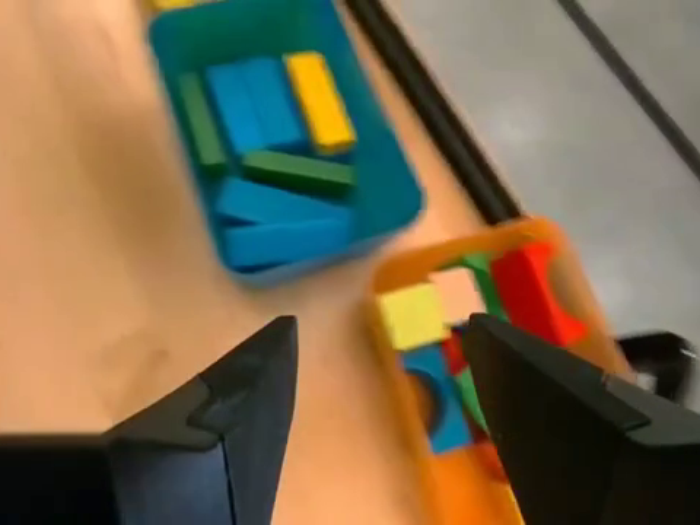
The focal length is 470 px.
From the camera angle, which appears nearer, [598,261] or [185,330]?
[185,330]

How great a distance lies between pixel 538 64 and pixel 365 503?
5.066 feet

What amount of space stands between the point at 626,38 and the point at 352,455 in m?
1.800

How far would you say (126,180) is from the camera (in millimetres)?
323

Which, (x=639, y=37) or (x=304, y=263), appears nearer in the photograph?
(x=304, y=263)

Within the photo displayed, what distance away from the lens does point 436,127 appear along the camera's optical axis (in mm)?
362

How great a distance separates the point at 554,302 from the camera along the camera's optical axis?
0.922ft

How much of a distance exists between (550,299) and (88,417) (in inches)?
11.08

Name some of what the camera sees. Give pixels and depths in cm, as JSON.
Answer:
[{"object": "orange tray", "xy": [553, 248], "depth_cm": 29.1}]

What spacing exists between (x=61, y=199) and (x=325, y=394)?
0.721 feet

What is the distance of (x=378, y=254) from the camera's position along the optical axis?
1.112 ft

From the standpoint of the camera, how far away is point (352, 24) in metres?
0.389

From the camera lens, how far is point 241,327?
30.8 centimetres

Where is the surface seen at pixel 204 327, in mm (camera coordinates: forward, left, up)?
(304, 94, -42)

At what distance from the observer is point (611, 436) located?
61mm

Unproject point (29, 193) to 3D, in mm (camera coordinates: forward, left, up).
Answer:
(309, 216, 47)

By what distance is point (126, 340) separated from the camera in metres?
0.293

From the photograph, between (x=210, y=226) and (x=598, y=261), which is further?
(x=598, y=261)
